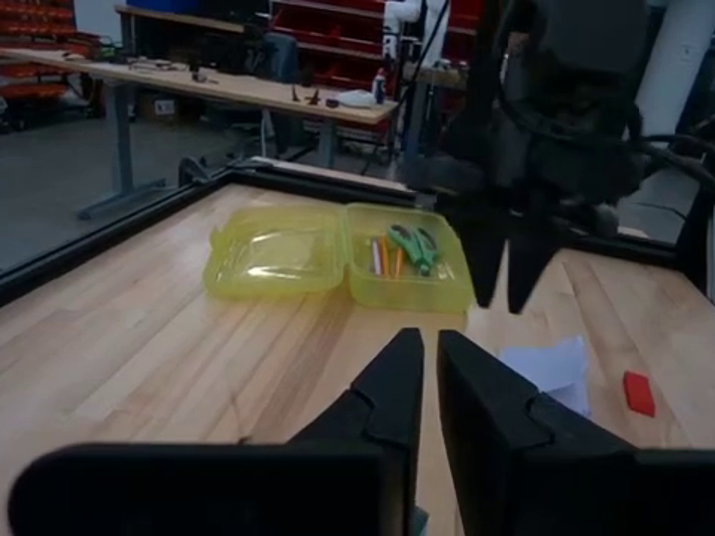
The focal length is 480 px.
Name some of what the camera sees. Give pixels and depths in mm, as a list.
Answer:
- orange pencil [385, 258]: 584 mm

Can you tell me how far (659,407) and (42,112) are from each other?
181.35 inches

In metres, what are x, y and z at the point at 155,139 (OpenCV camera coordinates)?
(-1.575, -1.010, 3.903)

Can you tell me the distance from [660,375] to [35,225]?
108.72 inches

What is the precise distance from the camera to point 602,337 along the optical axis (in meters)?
0.501

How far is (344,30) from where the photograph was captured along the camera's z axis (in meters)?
3.577

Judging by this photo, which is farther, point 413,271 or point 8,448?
point 413,271

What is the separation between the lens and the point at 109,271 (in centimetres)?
50.8

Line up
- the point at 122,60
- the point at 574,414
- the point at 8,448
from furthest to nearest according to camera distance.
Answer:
the point at 122,60, the point at 8,448, the point at 574,414

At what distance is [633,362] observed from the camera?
46.3 cm

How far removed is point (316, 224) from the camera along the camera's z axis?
0.649 meters

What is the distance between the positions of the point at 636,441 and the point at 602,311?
21.9cm

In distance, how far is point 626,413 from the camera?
0.393 meters

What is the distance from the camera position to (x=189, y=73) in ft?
8.136

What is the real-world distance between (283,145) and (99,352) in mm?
2944

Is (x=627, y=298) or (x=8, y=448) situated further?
(x=627, y=298)

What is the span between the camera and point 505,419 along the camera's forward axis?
0.065 metres

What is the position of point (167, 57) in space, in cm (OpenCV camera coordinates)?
(-136.8, -152.7, 359.7)
